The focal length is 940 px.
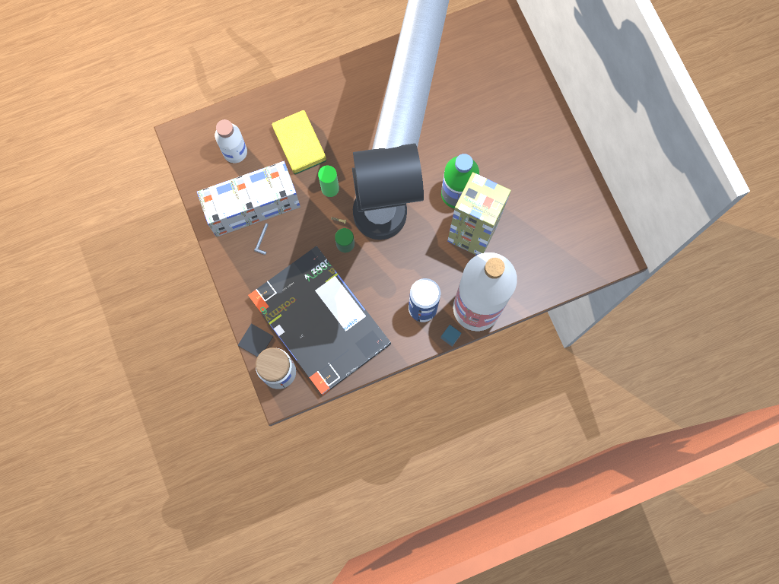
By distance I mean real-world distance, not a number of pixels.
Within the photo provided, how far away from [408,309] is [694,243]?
4.220 feet

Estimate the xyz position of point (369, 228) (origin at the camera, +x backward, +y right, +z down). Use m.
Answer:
(-1.733, -0.037, -0.118)

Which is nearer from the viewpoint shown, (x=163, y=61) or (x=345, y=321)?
(x=345, y=321)

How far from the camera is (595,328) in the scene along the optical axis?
2627mm

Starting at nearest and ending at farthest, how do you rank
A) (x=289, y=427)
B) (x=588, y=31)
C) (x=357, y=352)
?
(x=588, y=31) < (x=357, y=352) < (x=289, y=427)

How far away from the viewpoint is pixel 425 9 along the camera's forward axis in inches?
52.92

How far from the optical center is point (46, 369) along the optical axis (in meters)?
2.602

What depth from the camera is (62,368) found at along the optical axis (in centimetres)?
260.3

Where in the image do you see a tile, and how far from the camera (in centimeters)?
(255, 340), 171.9 centimeters

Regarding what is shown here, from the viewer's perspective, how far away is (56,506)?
99.29 inches

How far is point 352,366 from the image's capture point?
168.5 centimetres

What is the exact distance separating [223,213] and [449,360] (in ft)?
3.559

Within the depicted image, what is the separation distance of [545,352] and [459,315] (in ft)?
3.230

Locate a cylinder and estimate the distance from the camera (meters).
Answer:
(329,181), 1.705 meters

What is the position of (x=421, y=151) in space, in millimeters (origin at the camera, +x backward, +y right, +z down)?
(-1803, 62, -270)

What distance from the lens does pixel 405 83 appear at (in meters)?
1.281

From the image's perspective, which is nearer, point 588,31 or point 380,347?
point 588,31

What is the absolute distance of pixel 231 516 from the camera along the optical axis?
99.04 inches

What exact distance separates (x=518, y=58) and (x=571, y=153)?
8.75 inches
